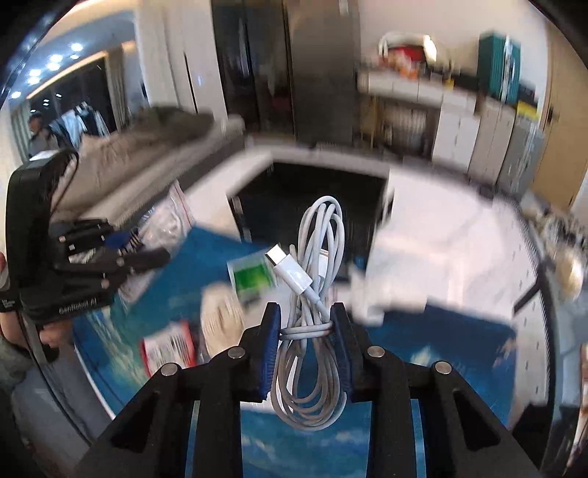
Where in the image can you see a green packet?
(254,276)

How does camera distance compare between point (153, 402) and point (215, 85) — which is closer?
point (153, 402)

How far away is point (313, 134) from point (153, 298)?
1.887 m

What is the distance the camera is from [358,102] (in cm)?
146.9

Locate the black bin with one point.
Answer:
(312, 199)

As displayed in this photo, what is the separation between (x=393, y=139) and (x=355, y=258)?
1841mm

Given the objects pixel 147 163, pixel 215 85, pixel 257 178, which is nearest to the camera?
pixel 257 178

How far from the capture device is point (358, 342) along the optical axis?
0.083m

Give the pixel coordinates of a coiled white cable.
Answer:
(316, 257)

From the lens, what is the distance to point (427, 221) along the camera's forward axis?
0.254 meters

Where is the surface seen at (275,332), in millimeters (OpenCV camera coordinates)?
(-13, 34, 96)

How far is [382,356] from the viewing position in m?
0.072

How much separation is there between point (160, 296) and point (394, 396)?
0.231 metres

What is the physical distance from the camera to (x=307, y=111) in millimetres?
1584

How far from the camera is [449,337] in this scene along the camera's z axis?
15.4cm

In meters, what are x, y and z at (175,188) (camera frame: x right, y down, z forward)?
(-0.116, -0.059, 0.173)

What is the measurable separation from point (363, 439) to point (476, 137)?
1937 millimetres

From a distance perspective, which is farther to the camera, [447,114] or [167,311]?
[447,114]

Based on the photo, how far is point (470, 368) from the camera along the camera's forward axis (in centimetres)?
13.4

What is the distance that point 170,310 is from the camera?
0.188m

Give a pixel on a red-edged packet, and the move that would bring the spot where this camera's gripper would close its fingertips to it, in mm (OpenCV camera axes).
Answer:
(169, 349), offset (-121, 48, 32)
